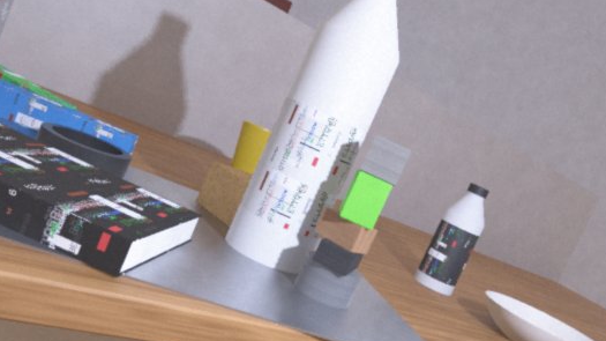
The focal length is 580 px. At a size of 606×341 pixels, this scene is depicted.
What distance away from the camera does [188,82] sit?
1280mm

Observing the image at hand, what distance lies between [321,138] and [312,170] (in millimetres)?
32

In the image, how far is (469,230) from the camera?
822 millimetres

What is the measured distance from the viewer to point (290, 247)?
56.4 centimetres

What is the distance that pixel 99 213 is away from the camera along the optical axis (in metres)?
0.408

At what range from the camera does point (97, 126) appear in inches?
28.45

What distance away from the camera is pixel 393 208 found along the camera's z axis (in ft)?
5.333

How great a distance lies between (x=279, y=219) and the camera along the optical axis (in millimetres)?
557

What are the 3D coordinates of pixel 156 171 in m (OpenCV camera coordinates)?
(-0.196, 0.003, 0.806)

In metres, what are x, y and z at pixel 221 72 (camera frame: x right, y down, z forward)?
(-0.175, -0.212, 1.305)

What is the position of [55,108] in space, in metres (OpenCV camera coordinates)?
(-0.287, -0.072, 0.714)

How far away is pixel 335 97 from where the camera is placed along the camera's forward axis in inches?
21.60

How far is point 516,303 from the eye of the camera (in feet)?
2.643
